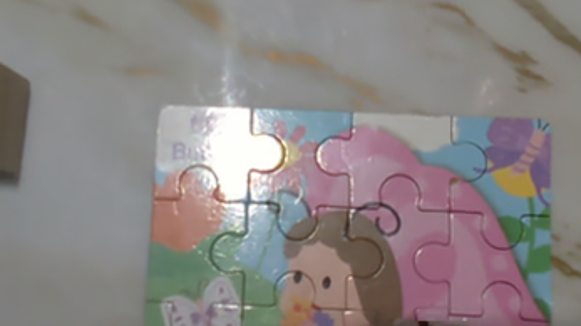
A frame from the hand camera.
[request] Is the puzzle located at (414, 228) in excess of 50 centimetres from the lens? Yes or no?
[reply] no
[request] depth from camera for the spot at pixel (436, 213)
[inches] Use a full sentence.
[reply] Looking through the camera, the spot at pixel (436, 213) is about 9.0 inches away.
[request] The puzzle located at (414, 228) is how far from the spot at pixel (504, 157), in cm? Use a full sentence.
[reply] The spot at pixel (504, 157) and the puzzle located at (414, 228) are 3.5 centimetres apart.
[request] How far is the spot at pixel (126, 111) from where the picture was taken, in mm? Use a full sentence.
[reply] Relative to the camera, the spot at pixel (126, 111) sits at a depth of 236 millimetres.
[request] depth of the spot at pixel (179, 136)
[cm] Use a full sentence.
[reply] From the viewpoint of this photo, the spot at pixel (179, 136) is 23.3 centimetres away.
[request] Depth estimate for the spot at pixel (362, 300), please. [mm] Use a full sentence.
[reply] In this image, the depth of the spot at pixel (362, 300) is roughly 224 millimetres.
